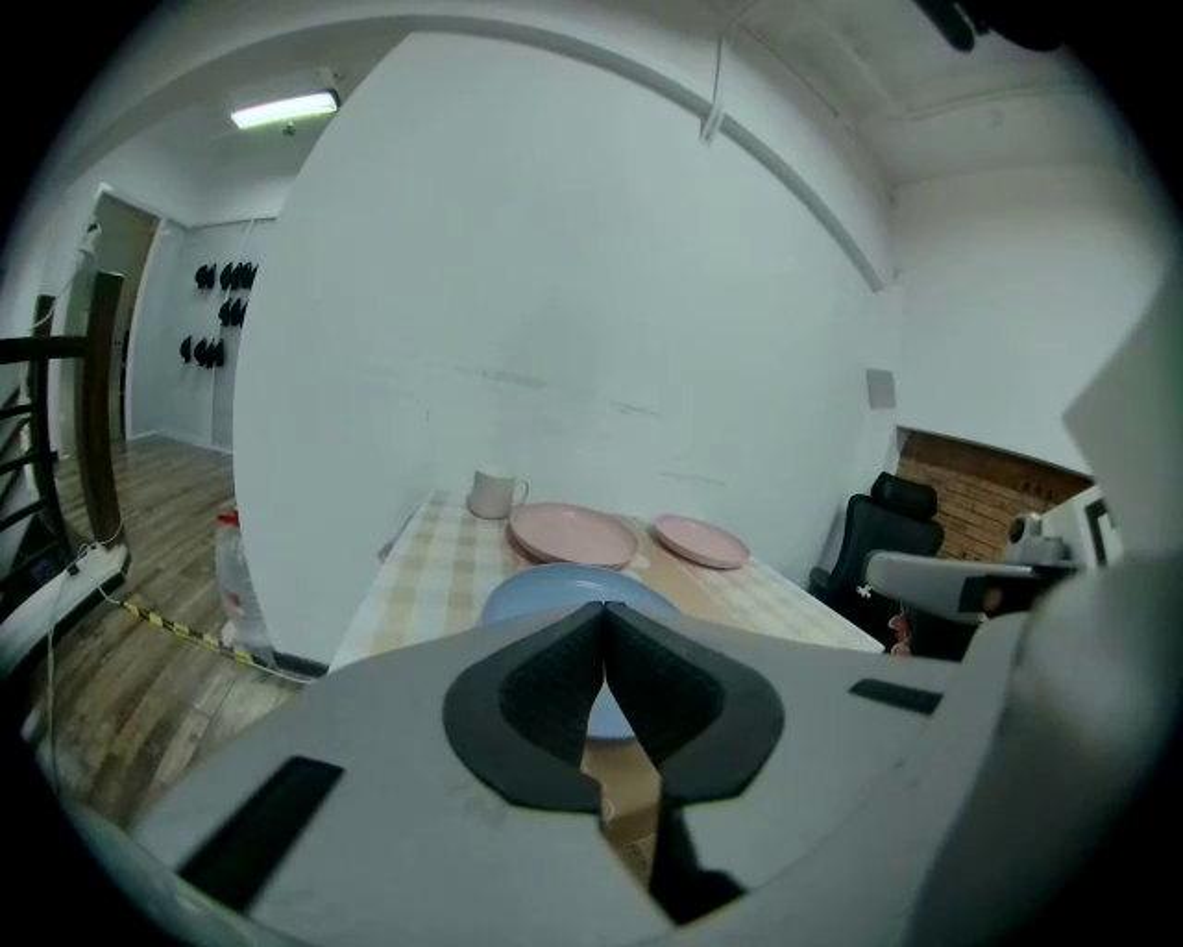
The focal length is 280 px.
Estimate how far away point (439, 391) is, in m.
0.543
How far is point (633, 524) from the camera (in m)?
0.719
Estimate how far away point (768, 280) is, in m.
0.746
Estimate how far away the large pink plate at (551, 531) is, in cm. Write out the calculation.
Real size ≈ 26.7 cm
Edge pixels: (508, 527), (637, 542)
Size in pixels = sqrt((637 - 508)^2 + (542 - 527)^2) = 130 px
Distance from the camera = focal length * real size / size in pixels = 280 * 26.7 / 130 = 57.5 cm
